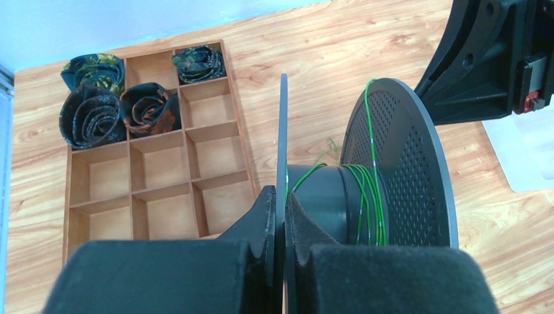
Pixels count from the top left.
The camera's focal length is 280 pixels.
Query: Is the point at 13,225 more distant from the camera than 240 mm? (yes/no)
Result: Yes
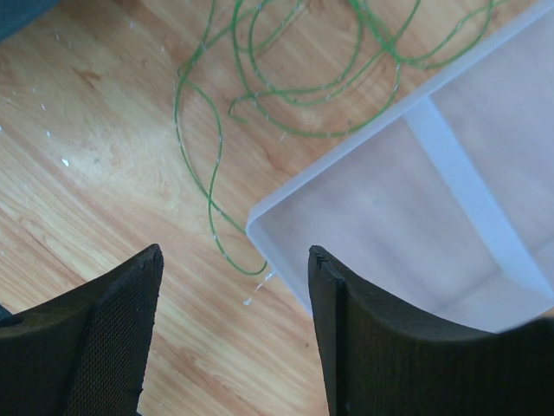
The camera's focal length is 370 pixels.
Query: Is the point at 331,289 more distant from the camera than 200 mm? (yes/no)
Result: No
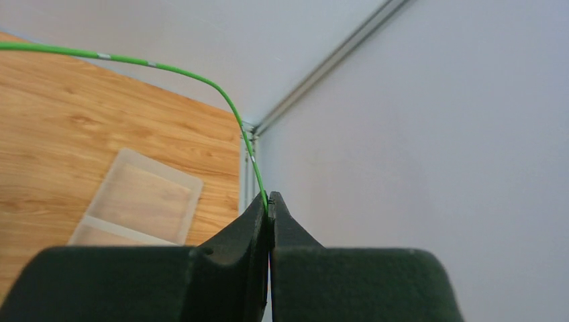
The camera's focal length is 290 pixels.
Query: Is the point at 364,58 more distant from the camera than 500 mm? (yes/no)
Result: Yes
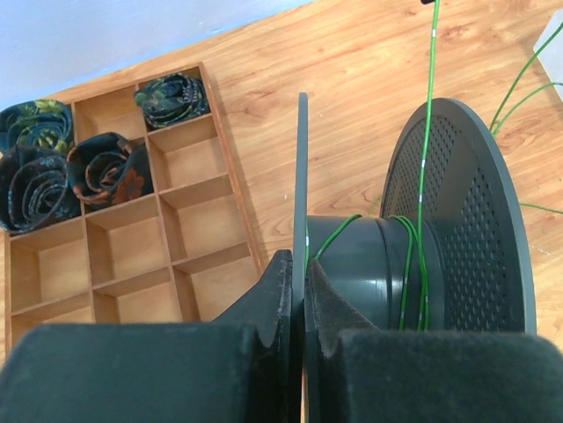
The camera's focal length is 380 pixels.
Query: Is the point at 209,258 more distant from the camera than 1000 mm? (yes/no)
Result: No
